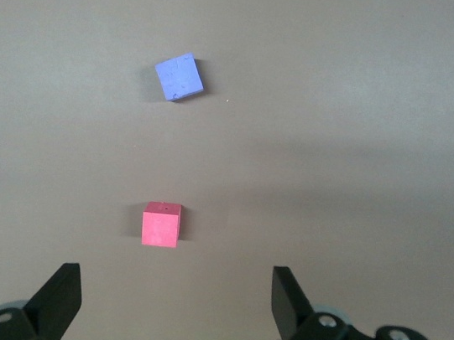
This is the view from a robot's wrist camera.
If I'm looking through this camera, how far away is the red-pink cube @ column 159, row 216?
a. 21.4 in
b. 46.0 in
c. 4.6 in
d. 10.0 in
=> a
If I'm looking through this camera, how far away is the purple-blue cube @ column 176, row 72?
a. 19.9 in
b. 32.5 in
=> a
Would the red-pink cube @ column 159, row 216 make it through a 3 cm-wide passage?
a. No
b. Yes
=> a
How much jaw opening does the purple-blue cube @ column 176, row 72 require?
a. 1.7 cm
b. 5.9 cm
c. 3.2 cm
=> b
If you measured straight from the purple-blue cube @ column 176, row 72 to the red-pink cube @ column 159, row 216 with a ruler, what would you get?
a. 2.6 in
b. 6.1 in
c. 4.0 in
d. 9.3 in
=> d
